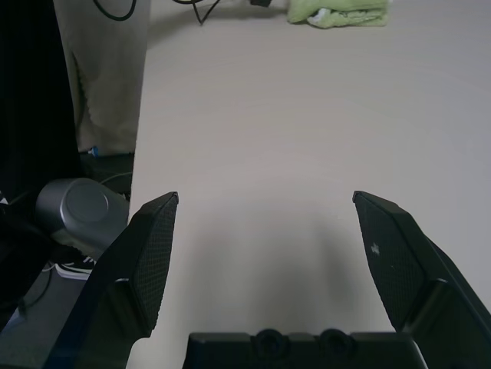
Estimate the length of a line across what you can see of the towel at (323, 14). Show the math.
Actual size ≈ 13.8 cm
Edges: (288, 14), (387, 14)
Size in pixels = 387 - 288 = 99 px
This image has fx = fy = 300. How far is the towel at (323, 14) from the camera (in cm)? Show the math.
Distance = focal length · actual size / size in pixels = 300 · 13.8 / 99 = 41.8 cm
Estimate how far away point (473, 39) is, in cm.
38.2
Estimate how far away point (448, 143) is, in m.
0.269
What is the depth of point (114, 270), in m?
0.081
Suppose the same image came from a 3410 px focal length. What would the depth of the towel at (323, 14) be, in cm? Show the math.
Distance = focal length · actual size / size in pixels = 3410 · 13.8 / 99 = 475.3 cm
